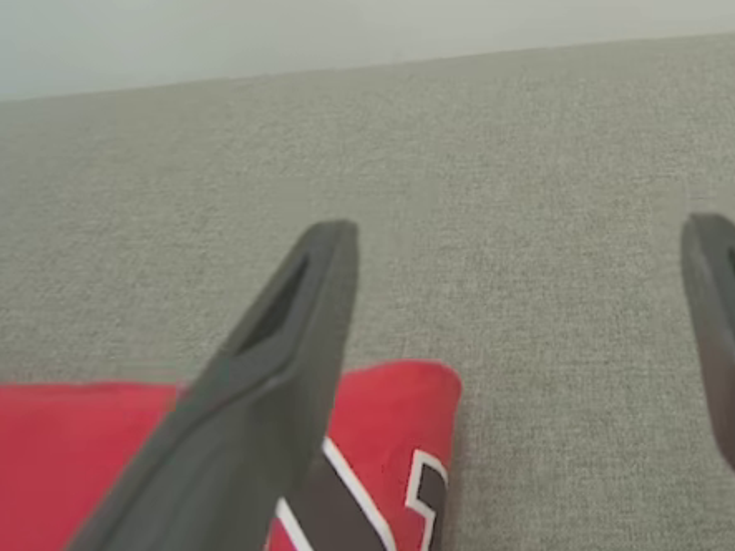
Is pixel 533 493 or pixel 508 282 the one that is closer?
pixel 533 493

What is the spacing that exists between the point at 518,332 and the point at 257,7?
0.46 m

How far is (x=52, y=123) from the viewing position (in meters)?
0.46

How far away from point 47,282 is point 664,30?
45.2 centimetres

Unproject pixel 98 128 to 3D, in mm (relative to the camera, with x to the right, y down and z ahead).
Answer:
(-134, -76, 446)

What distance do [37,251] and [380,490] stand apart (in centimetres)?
21.4

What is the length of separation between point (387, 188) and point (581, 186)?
0.262ft

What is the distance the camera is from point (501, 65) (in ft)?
1.42

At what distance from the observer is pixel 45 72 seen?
70.5 centimetres

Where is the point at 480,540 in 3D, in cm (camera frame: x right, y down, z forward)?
(2.8, 6.6, 20.6)

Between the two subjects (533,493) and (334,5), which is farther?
(334,5)

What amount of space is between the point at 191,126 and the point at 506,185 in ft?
0.60

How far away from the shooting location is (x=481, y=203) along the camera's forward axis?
0.31 meters

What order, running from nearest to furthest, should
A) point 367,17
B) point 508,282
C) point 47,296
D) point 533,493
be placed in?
point 533,493 → point 508,282 → point 47,296 → point 367,17

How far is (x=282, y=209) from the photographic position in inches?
13.36

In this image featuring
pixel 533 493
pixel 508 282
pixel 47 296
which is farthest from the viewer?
pixel 47 296

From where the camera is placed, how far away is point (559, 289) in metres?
0.26

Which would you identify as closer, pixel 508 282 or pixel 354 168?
pixel 508 282

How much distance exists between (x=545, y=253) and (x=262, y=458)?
209 mm

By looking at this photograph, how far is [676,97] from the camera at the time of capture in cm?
35.0

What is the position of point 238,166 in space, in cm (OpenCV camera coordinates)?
(-5.6, -4.9, 37.9)

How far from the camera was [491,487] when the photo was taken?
21.6 cm

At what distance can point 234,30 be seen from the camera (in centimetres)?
64.9
